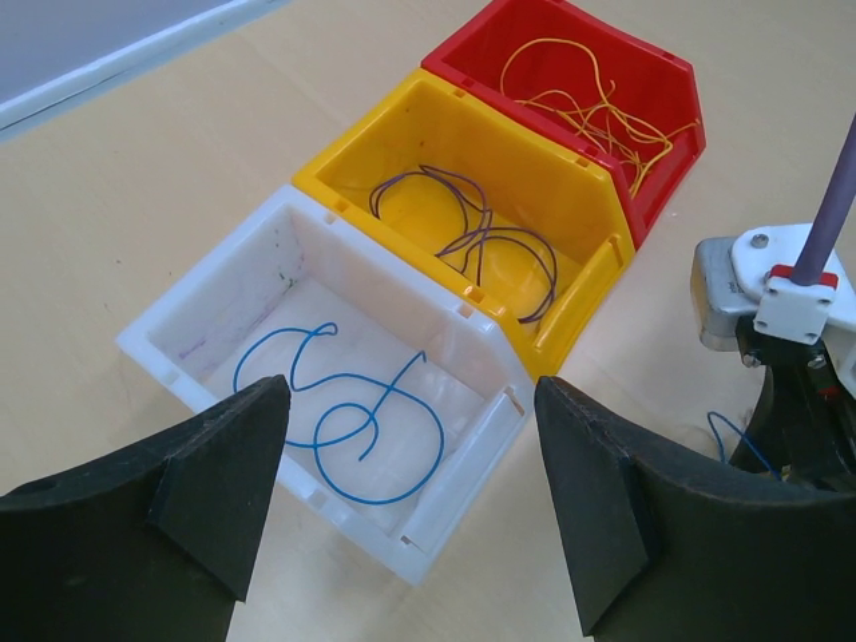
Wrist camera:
To slide the red bin at pixel <649, 83> to the nearest side edge of the photo, which way should it move, left or right?

right

Is the claim 'the white bin at pixel <296, 268> is not on the right side of the photo' correct?

yes

